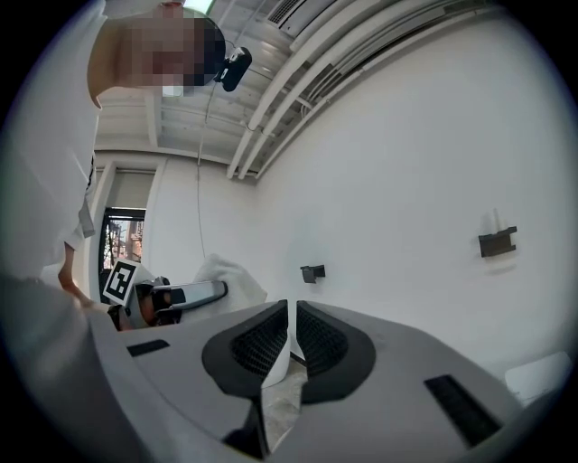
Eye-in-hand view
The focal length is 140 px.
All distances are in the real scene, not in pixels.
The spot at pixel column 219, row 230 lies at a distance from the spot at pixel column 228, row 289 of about 2.02 m.
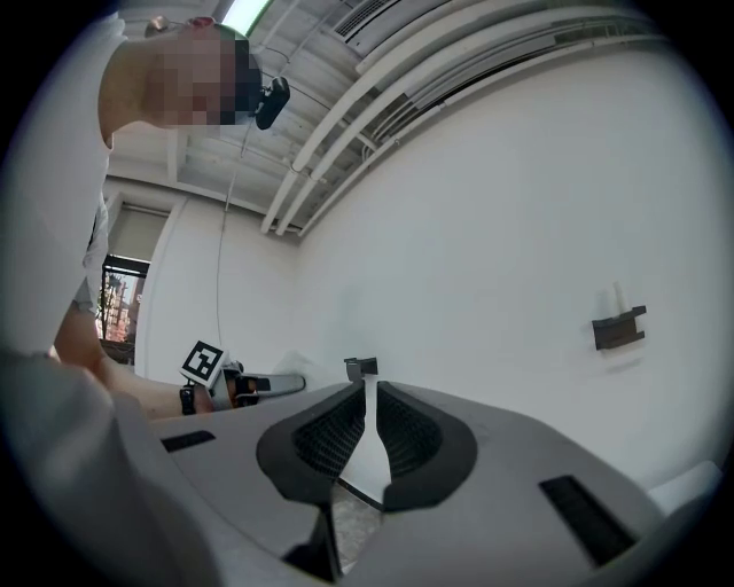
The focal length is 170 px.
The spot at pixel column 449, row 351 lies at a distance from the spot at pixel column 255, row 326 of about 1.91 m.
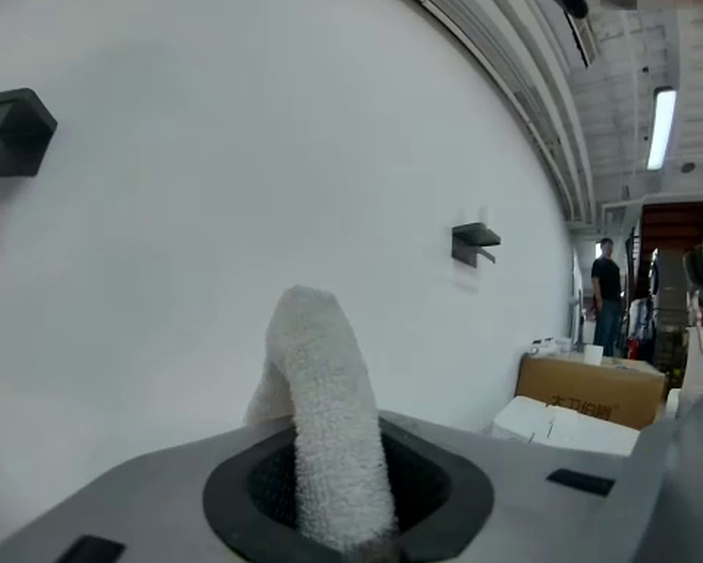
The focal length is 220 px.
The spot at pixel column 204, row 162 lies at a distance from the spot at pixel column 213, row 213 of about 0.11 m.
